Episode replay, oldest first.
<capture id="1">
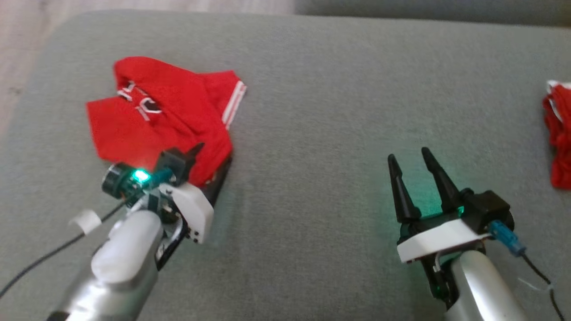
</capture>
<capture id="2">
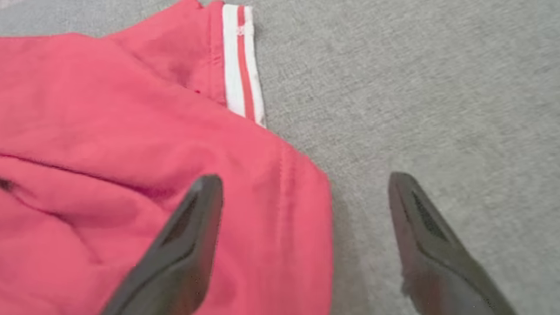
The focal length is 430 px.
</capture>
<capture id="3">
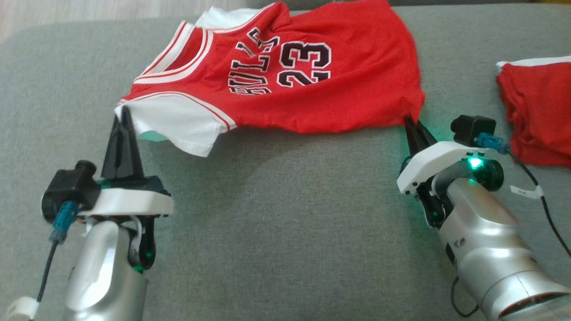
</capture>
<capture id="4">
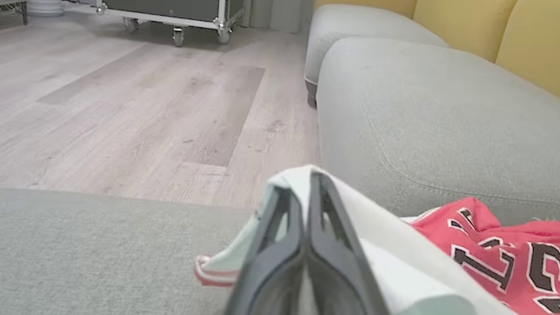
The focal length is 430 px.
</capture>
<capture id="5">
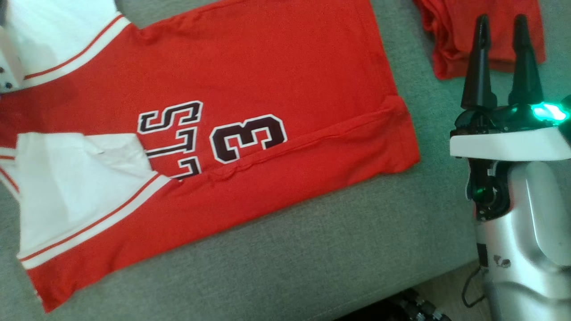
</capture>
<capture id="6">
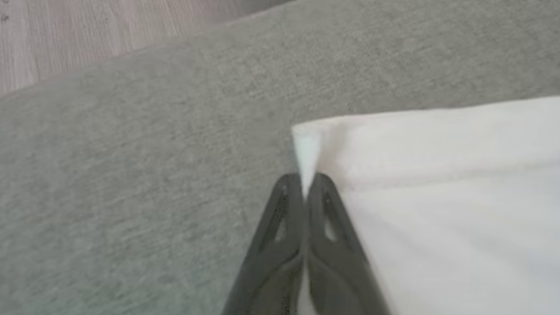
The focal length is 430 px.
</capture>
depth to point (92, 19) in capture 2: 9.7 inches
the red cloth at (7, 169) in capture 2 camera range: 5.9 inches
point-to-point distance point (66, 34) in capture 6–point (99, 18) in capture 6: 1.8 inches
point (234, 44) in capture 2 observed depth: 7.7 inches
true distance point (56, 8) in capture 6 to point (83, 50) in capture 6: 3.3 inches
